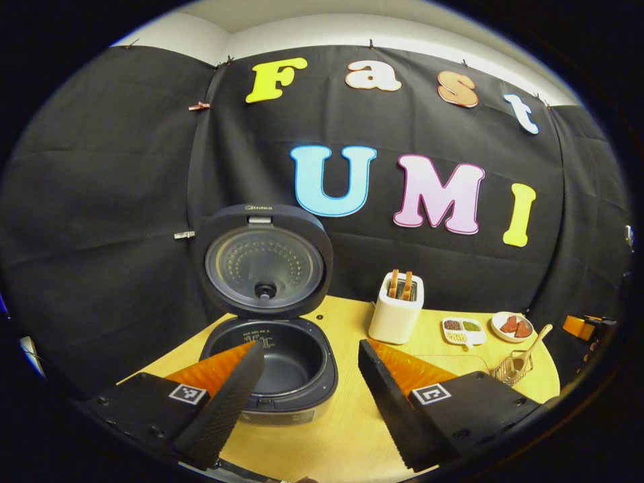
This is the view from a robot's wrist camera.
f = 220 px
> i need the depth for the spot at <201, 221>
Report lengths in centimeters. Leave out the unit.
90
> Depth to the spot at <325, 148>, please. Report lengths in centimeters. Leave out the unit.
77
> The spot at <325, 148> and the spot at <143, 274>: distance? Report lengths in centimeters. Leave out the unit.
94
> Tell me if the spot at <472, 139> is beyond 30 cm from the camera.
yep
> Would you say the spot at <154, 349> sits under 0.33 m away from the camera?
nope
